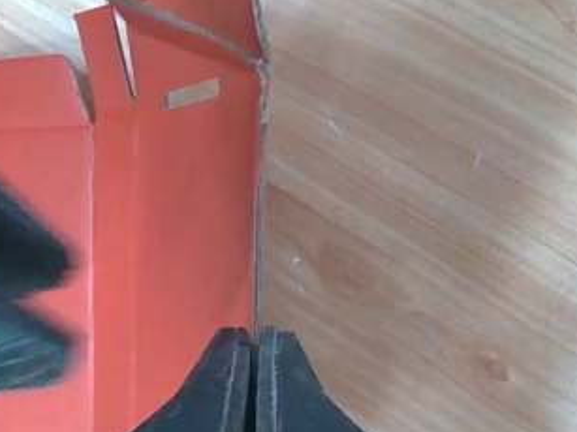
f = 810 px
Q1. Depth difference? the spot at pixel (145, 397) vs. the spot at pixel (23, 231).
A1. 8.9 cm

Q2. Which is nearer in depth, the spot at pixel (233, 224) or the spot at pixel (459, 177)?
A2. the spot at pixel (233, 224)

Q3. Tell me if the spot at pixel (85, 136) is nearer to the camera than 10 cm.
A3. nope

